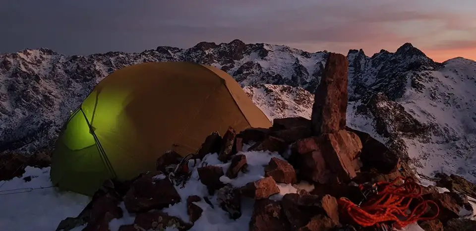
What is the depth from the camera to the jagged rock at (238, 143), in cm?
662.5
